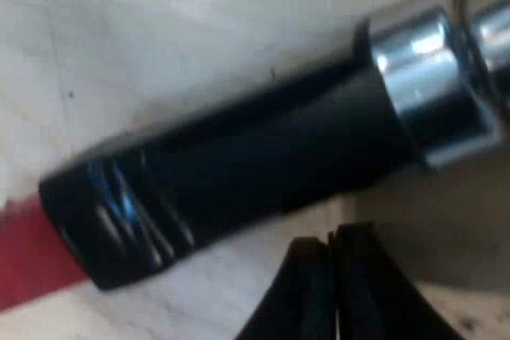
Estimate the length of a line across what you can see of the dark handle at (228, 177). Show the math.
Physical size: about 2.0 cm
Edges: (203, 116), (247, 224)
Size in pixels = sqrt((247 - 203)^2 + (224 - 116)^2) = 117 px
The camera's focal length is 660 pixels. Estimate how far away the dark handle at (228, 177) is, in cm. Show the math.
Depth = focal length * physical size / size in pixels = 660 * 2.0 / 117 = 11.3 cm
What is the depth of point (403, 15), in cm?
9.5
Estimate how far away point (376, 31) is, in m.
0.095
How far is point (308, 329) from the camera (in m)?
0.081
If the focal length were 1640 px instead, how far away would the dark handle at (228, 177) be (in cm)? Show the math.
Depth = focal length * physical size / size in pixels = 1640 * 2.0 / 117 = 28.0 cm
